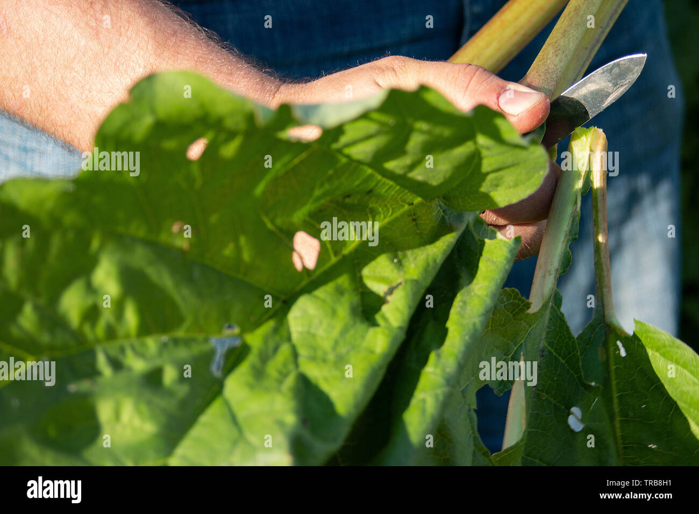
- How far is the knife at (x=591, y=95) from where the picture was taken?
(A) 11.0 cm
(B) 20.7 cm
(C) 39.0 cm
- (C)
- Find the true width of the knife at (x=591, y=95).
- 1.8 cm
